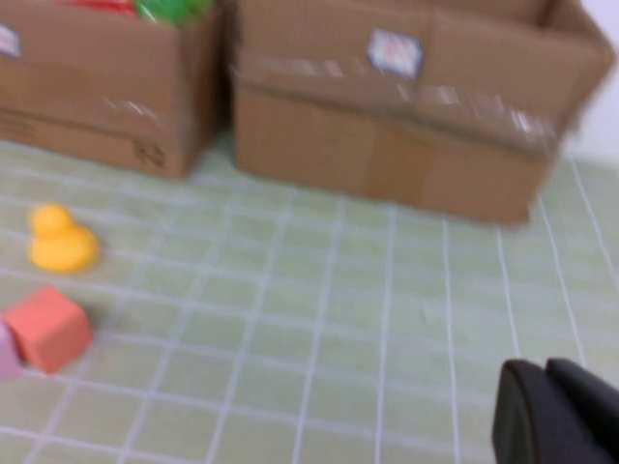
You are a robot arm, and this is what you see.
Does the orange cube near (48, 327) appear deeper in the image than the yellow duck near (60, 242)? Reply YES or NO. NO.
